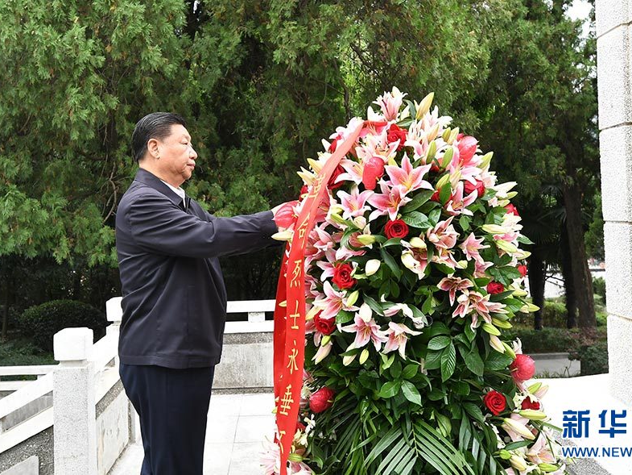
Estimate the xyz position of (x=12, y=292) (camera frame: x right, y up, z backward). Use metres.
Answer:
(-5.73, -1.03, -12.91)

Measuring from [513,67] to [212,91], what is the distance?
5.21 metres

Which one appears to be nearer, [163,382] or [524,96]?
[163,382]

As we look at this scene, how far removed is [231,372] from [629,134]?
13.6 ft

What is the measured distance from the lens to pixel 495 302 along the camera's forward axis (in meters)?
1.83

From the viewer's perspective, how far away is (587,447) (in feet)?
9.90

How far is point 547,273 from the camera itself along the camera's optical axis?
662 inches

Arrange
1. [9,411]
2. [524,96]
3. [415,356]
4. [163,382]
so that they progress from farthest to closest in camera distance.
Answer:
1. [524,96]
2. [9,411]
3. [163,382]
4. [415,356]

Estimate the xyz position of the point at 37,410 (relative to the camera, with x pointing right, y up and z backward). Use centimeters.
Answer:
(-325, -202, -797)

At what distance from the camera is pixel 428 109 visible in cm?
202

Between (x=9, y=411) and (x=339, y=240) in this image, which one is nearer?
(x=339, y=240)

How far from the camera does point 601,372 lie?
435 inches

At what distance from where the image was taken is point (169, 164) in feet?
8.07

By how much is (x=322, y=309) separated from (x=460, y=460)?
0.54 m

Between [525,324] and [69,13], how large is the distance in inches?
530

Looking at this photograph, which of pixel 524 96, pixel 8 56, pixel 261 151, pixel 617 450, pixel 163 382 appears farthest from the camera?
pixel 524 96

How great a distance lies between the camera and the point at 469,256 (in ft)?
5.93

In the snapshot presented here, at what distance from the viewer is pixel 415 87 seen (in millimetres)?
7856

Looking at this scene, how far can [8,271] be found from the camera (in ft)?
41.0

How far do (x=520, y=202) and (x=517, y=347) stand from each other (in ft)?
37.9

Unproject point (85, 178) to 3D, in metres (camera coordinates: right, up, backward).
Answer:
(-2.72, 0.69, -8.07)

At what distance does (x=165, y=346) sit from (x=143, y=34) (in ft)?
17.1

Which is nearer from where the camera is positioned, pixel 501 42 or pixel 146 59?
pixel 146 59
